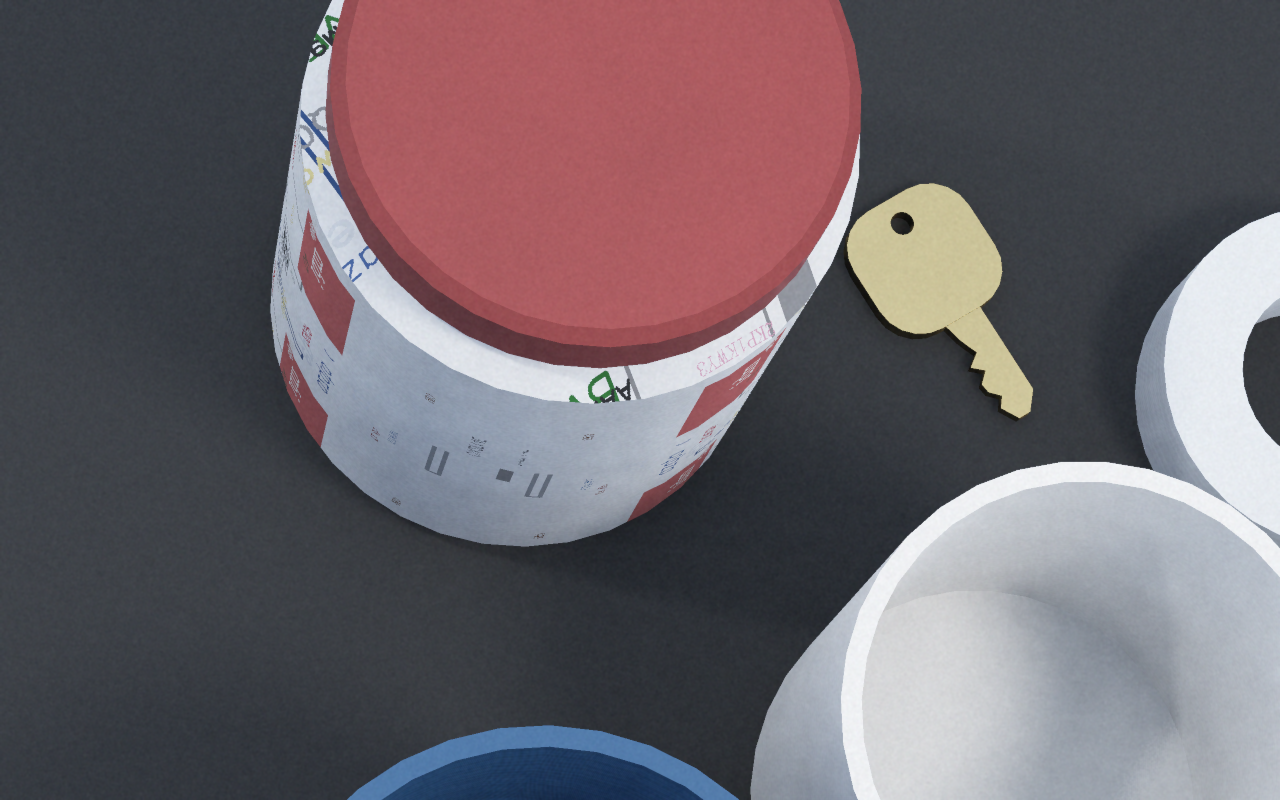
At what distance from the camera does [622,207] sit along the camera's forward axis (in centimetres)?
54.5

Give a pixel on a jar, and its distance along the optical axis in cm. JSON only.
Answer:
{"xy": [553, 244], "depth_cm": 54.3}

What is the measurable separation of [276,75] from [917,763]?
0.156 m

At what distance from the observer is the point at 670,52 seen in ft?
1.811

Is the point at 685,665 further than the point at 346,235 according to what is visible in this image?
Yes

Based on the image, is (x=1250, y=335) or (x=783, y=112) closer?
(x=783, y=112)

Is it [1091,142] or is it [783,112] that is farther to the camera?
[1091,142]

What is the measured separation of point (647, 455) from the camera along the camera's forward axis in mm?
599

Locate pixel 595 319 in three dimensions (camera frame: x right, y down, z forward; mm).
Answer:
(-6, -11, 541)

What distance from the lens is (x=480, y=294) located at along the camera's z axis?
0.540 metres

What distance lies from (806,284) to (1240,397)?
11.8cm

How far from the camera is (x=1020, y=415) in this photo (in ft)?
2.187

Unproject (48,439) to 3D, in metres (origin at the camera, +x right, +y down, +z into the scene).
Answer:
(-0.095, 0.006, 0.647)

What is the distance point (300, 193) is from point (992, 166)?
154 millimetres

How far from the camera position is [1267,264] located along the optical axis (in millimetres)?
662

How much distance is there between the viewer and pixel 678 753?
64.7 cm

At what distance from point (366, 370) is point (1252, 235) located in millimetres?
162

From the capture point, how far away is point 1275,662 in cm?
60.1
